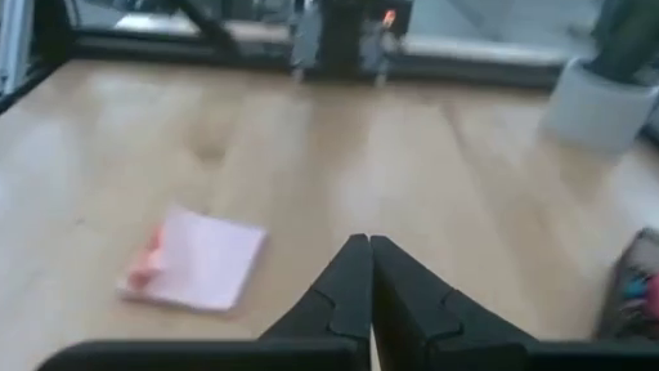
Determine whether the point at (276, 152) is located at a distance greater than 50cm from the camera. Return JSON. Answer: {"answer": false}
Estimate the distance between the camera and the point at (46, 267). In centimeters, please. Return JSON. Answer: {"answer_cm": 27.5}
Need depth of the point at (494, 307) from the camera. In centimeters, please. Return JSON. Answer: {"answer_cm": 28.2}
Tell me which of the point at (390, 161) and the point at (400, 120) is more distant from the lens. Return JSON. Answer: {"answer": "point at (400, 120)"}
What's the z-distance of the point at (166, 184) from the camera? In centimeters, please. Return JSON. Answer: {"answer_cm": 35.3}
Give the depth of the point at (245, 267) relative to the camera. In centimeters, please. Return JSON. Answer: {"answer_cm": 28.3}
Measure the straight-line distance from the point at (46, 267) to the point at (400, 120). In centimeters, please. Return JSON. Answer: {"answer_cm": 36.2}
